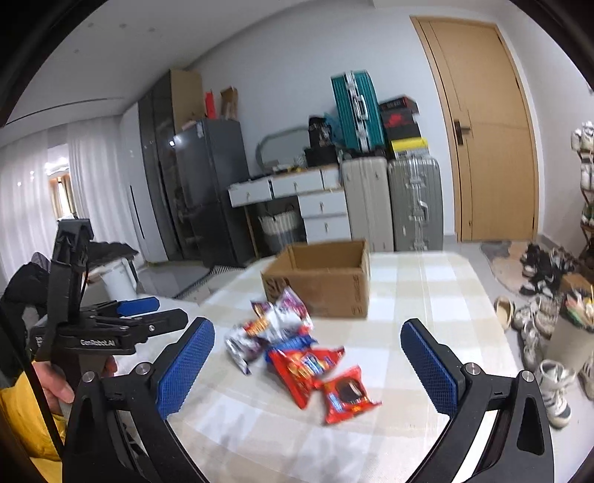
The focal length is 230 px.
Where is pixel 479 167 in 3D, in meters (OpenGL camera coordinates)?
(1.499, 0.782, -1.439)

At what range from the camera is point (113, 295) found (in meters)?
0.742

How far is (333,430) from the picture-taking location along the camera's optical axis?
8.17 inches

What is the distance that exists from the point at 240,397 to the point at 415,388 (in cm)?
24.3

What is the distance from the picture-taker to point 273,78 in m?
1.725

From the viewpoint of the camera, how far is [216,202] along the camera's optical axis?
1.932 metres

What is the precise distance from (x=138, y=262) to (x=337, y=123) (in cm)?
333.3

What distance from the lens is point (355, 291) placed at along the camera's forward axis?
38.7 centimetres

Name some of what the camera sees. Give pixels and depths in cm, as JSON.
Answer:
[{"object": "big red bag", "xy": [300, 367], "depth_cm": 26.7}, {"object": "red packet", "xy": [349, 394], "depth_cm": 24.7}]

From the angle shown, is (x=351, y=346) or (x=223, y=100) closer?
(x=351, y=346)

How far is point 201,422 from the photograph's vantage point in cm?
22.8

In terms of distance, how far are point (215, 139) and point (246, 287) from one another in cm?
176.2

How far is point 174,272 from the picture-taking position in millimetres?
2466

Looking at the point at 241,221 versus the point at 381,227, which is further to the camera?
the point at 241,221

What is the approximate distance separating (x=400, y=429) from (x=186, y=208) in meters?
2.529

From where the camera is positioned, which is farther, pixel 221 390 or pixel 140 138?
pixel 140 138

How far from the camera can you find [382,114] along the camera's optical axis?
1.337m

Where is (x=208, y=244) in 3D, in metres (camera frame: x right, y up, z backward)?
(-1.023, 0.140, -2.206)
